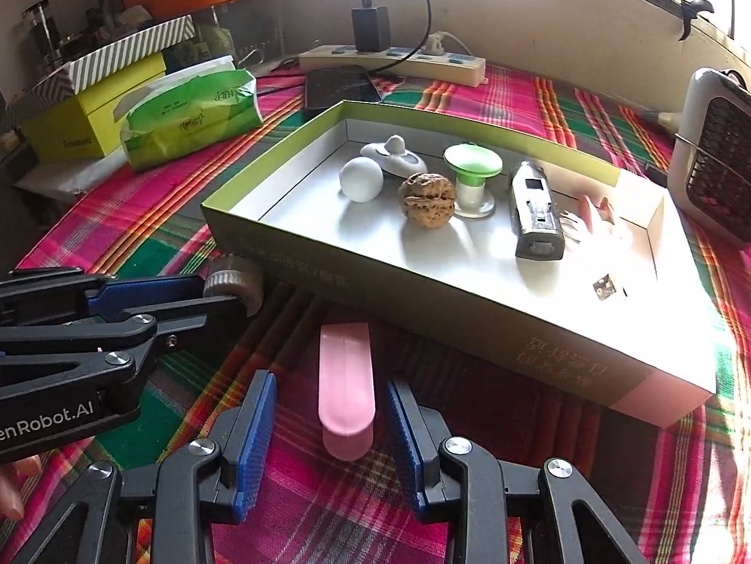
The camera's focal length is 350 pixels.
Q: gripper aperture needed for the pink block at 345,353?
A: about 1.7 centimeters
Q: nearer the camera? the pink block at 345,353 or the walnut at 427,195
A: the pink block
